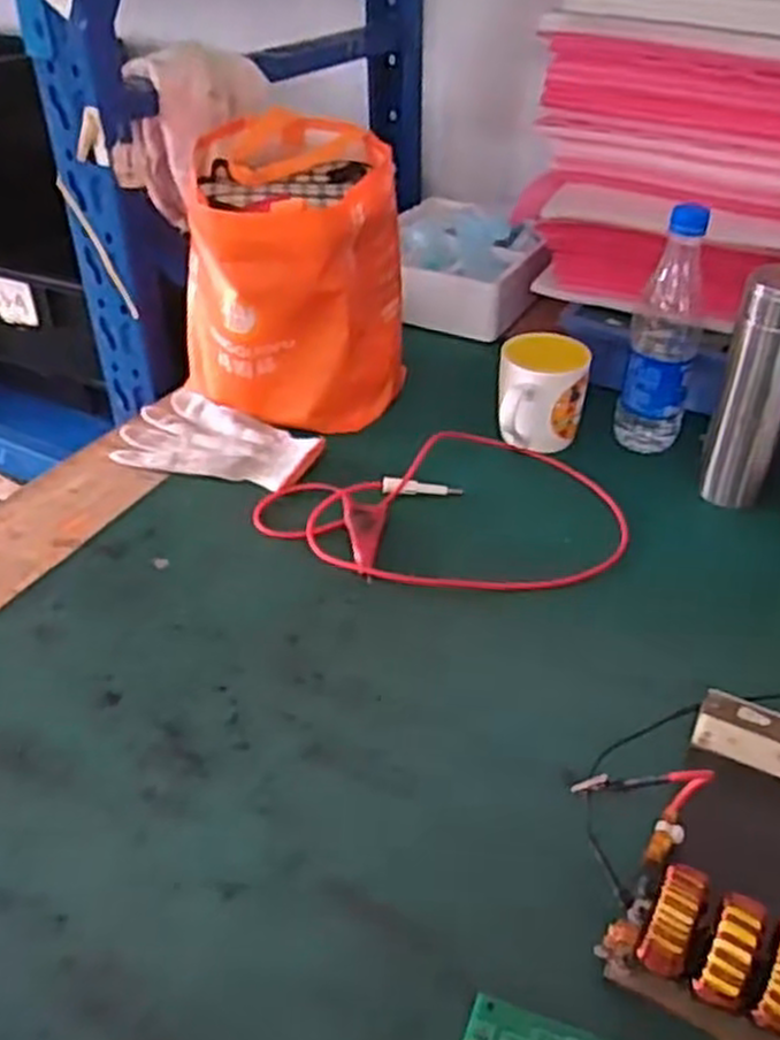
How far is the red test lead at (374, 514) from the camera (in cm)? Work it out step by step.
Edges: (253, 507), (631, 531)
True size ≈ 32.4 cm
Size in the image = sqrt((631 - 253)^2 + (531 - 507)^2) = 379 px
Focal length ≈ 880 px
Distance from the camera = focal length * true size / size in the image = 880 * 32.4 / 379 = 75.2 cm
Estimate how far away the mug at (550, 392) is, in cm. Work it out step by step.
Edges: (547, 332), (547, 454)
True size ≈ 11.5 cm
Size in the image = 454 - 332 = 122 px
Distance from the camera = focal length * true size / size in the image = 880 * 11.5 / 122 = 83.0 cm
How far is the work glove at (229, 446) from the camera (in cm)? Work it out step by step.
Edges: (127, 421), (315, 459)
True size ≈ 18.0 cm
Size in the image = sqrt((315 - 127)^2 + (459 - 421)^2) = 192 px
Distance from the camera = focal length * true size / size in the image = 880 * 18.0 / 192 = 82.5 cm
